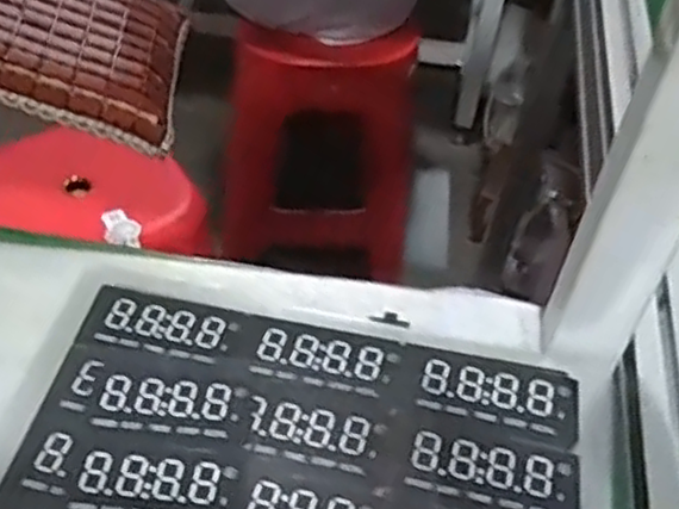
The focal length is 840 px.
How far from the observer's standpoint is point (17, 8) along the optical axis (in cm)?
75.9

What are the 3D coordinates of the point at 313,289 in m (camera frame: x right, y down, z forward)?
(-0.018, 0.023, 0.544)

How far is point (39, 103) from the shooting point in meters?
0.717

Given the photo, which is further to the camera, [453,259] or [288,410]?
[453,259]

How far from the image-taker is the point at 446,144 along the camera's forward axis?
214.3cm

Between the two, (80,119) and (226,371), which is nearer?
(226,371)

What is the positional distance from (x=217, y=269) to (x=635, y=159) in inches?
10.41

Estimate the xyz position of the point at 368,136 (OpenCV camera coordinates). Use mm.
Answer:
(45, -200, 1491)

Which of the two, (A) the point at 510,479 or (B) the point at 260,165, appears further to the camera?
(B) the point at 260,165

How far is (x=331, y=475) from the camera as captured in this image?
0.435m

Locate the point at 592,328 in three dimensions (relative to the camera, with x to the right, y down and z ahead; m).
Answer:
(0.138, 0.042, 0.494)

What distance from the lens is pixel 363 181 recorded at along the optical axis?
151.4cm

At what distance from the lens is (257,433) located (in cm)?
44.9

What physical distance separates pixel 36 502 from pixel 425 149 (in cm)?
181.0

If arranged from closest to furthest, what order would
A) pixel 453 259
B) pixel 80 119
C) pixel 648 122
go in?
1. pixel 648 122
2. pixel 80 119
3. pixel 453 259

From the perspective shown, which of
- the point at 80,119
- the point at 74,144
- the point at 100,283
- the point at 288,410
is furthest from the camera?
the point at 74,144

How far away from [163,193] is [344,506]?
742 millimetres

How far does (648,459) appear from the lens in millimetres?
477

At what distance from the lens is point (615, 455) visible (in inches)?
18.42

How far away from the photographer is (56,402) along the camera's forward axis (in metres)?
0.449

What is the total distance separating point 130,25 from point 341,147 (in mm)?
708

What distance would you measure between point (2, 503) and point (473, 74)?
1.725m

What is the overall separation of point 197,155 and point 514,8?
853mm
